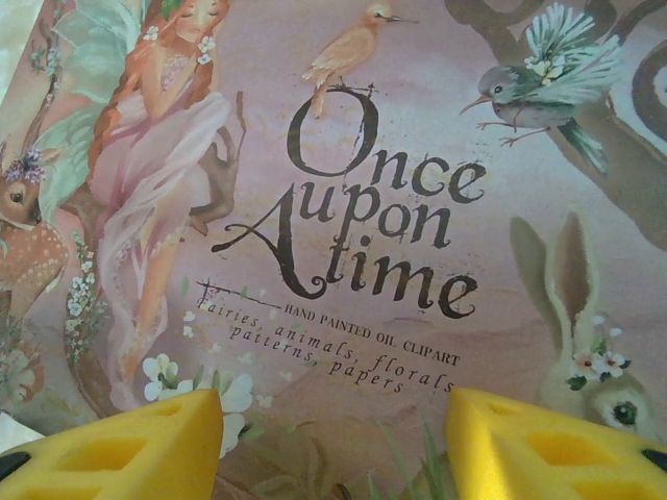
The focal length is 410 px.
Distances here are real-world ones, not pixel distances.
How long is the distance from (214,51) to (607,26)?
0.364ft

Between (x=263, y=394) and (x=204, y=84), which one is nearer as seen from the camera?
(x=263, y=394)

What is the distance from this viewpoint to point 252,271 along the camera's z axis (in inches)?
4.50

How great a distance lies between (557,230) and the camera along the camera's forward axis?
0.094m

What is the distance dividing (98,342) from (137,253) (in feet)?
0.096

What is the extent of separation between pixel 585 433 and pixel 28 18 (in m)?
0.224

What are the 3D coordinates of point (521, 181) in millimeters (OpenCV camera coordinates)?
(45, -17, 98)

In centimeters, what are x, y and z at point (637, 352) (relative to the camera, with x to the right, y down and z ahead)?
(6.4, 2.1, 8.5)

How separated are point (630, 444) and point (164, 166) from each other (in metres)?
0.134

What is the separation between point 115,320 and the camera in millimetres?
124

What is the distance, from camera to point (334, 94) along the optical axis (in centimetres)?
11.7

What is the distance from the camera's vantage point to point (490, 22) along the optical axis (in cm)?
10.7

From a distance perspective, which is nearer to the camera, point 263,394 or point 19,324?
point 263,394

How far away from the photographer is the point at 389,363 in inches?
3.90

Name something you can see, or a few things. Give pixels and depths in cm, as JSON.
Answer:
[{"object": "box lid", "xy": [344, 156], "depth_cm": 11.3}]

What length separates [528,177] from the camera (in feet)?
0.320

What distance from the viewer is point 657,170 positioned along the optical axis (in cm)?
9.0

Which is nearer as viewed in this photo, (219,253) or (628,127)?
(628,127)
